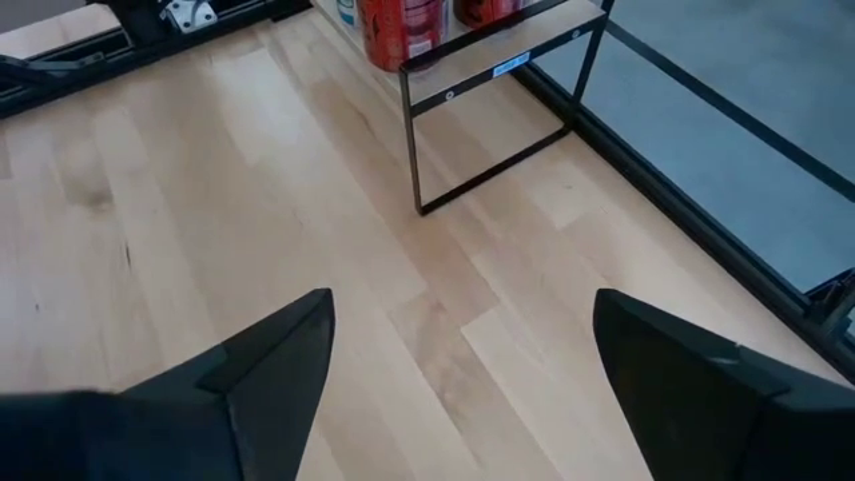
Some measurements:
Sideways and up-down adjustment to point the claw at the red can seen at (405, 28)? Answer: 0.027 metres to the left; 0.088 metres up.
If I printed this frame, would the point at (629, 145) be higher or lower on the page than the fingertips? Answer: Higher.
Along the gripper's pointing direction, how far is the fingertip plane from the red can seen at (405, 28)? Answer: 0.235 metres.
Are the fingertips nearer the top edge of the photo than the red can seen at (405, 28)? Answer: No.
